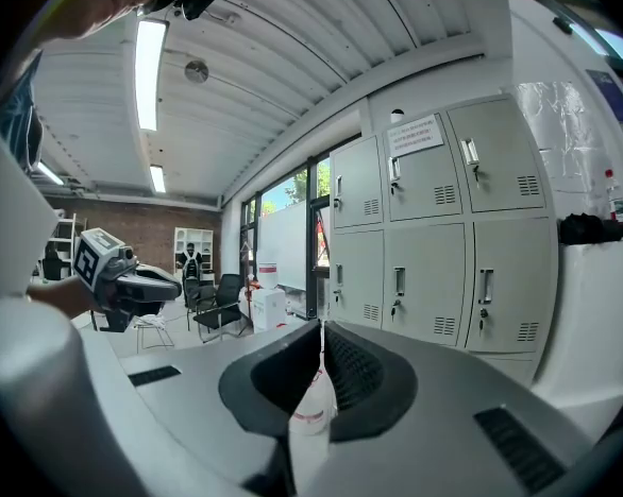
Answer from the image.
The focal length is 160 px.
Q: Is it the spot at (x=332, y=211) or the spot at (x=452, y=189) that's farther from the camera?
A: Checking the spot at (x=332, y=211) against the spot at (x=452, y=189), the farther from the camera turns out to be the spot at (x=332, y=211).
Q: Is it the lockers located at (x=435, y=244) or the spot at (x=390, y=171) that's farther from the camera?
A: Checking the lockers located at (x=435, y=244) against the spot at (x=390, y=171), the farther from the camera turns out to be the spot at (x=390, y=171).
Q: Is it the spot at (x=234, y=148) or the spot at (x=289, y=137) that's farther from the camera?
A: Checking the spot at (x=234, y=148) against the spot at (x=289, y=137), the farther from the camera turns out to be the spot at (x=234, y=148).
Q: Is it the spot at (x=380, y=271) or the spot at (x=300, y=340) that's farther from the camera?
A: Checking the spot at (x=380, y=271) against the spot at (x=300, y=340), the farther from the camera turns out to be the spot at (x=380, y=271).
Q: How far is the spot at (x=380, y=271) from the lockers located at (x=435, y=244)? (in metres)
A: The Euclidean distance from the spot at (x=380, y=271) to the lockers located at (x=435, y=244) measures 0.240 meters.
Q: Estimate the distance that separates the spot at (x=300, y=340) and the spot at (x=332, y=211). (in metres)
A: Straight-line distance, the spot at (x=300, y=340) to the spot at (x=332, y=211): 0.799 meters.
Q: Work out how far the spot at (x=289, y=137) is from the spot at (x=452, y=189). (in metres)
A: The segment joining the spot at (x=289, y=137) and the spot at (x=452, y=189) has a length of 2.091 meters.
Q: If you measured straight from the spot at (x=234, y=148) to the spot at (x=390, y=171) with a ruler, what would you get? (in metres)
A: From the spot at (x=234, y=148) to the spot at (x=390, y=171) it is 2.767 meters.
